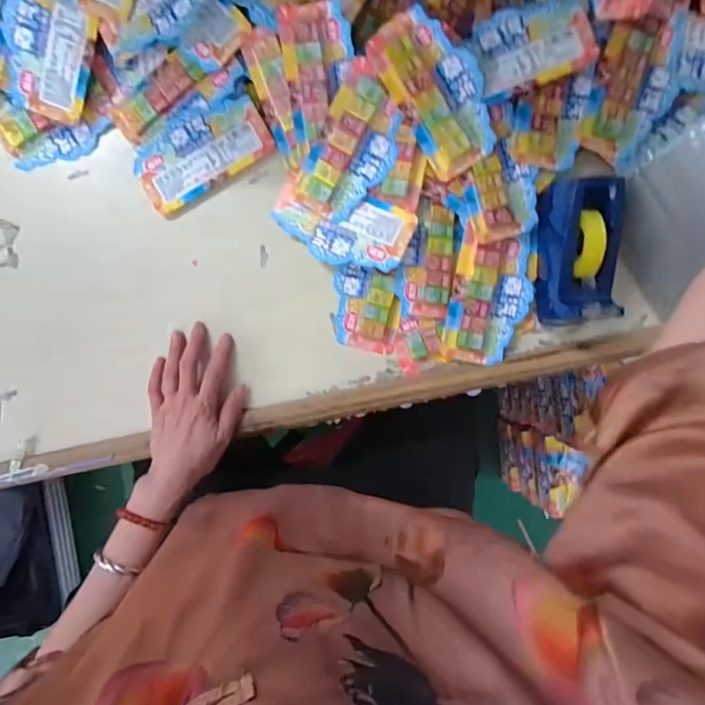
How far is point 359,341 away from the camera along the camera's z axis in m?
0.49

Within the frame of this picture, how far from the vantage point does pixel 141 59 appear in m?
0.48

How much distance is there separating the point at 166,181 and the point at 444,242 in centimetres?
30.3

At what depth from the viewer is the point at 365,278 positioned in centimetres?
49.1

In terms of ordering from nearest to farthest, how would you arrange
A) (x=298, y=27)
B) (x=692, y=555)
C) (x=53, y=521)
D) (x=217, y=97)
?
(x=692, y=555) → (x=298, y=27) → (x=217, y=97) → (x=53, y=521)

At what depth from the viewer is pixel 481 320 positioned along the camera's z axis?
1.538ft

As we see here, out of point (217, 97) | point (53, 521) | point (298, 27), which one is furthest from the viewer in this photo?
point (53, 521)

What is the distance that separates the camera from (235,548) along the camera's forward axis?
1.050ft

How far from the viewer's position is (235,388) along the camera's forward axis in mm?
490

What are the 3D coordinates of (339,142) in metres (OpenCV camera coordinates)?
(-0.013, -0.208, 0.449)

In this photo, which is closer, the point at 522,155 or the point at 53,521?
the point at 522,155

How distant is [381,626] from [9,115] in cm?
61.0

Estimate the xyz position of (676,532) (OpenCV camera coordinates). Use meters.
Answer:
(0.174, 0.097, 0.245)

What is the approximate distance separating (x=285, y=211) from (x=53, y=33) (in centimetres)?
28.0

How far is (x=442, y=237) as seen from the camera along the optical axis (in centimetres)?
47.5

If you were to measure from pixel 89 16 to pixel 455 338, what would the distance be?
0.48 meters

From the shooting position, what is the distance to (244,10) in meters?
0.45

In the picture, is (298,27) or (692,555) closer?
(692,555)

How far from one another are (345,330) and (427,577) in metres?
0.26

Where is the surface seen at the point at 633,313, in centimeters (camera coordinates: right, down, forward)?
(28.8, -4.0, 46.6)

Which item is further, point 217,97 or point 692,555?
point 217,97

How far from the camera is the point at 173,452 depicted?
457 millimetres

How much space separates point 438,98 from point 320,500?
38.4 cm
